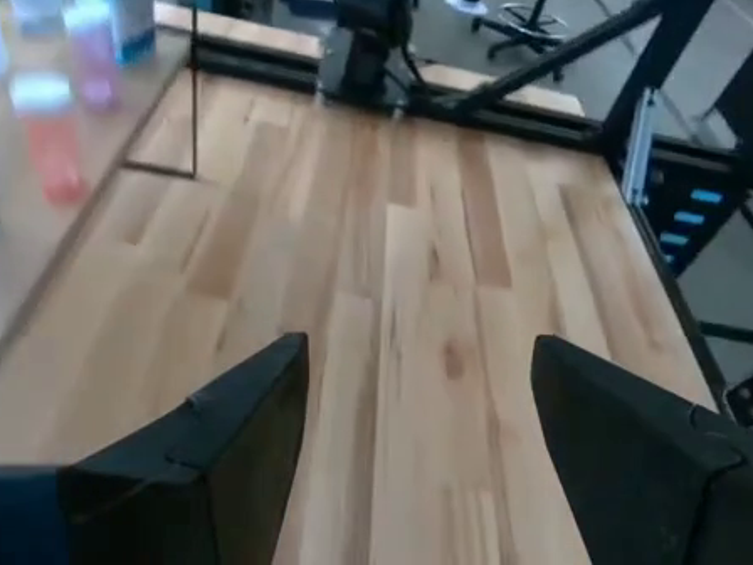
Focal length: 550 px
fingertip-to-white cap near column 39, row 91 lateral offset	left by 0.177 meters
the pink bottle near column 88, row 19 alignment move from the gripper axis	left by 0.188 meters, then up by 0.085 meters
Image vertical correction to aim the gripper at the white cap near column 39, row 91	up
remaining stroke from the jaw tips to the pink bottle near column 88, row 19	0.258 meters
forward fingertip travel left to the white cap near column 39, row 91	0.178 meters
